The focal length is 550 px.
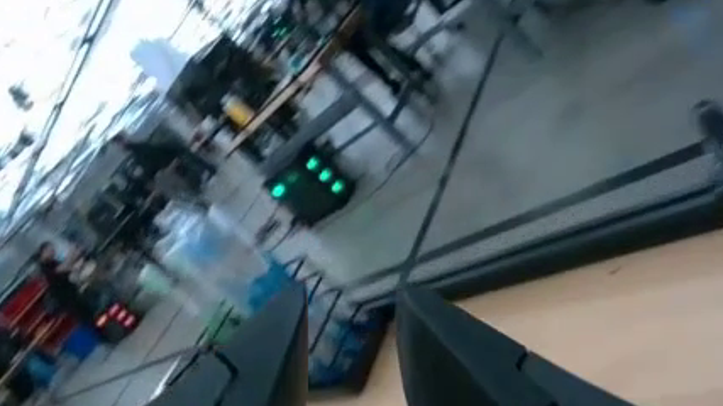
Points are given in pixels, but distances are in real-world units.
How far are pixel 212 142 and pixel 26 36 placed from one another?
1663 millimetres

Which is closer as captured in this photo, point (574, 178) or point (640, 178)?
point (640, 178)

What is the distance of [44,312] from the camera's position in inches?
168.52

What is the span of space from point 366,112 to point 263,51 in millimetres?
981

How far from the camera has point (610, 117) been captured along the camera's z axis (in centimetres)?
215.4

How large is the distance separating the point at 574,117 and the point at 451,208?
643 millimetres

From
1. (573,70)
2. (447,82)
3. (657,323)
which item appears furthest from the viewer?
(447,82)

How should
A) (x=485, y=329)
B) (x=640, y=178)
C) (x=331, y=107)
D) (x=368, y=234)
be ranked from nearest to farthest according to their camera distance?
(x=485, y=329)
(x=640, y=178)
(x=368, y=234)
(x=331, y=107)

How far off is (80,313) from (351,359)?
466.0cm

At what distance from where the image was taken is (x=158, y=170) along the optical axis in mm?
4471

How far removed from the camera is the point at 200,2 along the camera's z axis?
4052 mm

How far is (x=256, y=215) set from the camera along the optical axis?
4835mm

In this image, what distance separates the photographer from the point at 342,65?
12.254ft

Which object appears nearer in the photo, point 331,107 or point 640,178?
point 640,178

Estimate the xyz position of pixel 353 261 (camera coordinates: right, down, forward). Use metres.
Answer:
(-0.054, 0.319, 3.007)

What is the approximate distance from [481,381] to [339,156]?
4032 mm

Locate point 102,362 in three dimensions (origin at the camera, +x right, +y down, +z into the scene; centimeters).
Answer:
(-218.8, 135.3, 440.0)

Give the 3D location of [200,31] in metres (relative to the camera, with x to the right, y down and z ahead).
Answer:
(-1.253, -1.334, 4.172)

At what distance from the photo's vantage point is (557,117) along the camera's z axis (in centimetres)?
244.9

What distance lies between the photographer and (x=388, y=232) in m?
2.935

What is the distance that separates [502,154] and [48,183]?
11.840 ft

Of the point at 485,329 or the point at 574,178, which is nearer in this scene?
the point at 485,329

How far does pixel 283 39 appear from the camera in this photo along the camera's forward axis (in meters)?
3.870
